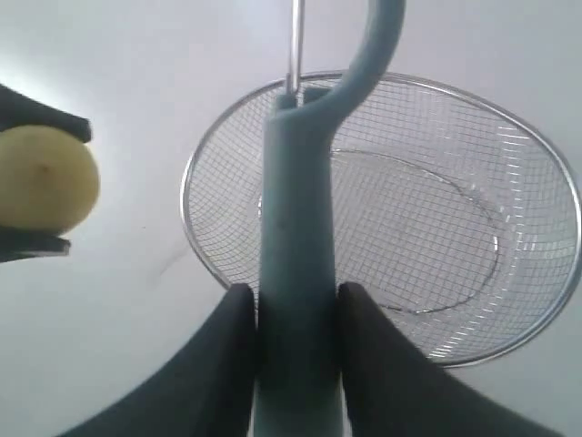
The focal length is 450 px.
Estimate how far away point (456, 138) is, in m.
0.37
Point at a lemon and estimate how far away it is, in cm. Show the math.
Position in the image: (49, 175)
Edge pixels: (49, 127), (49, 232)
Span in pixels = 232 − 127 = 105 px
True span ≈ 4.9 cm
Depth = focal length × true span ÷ span in pixels = 450 × 4.9 ÷ 105 = 21.0 cm
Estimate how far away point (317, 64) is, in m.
0.48
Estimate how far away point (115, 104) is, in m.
0.57
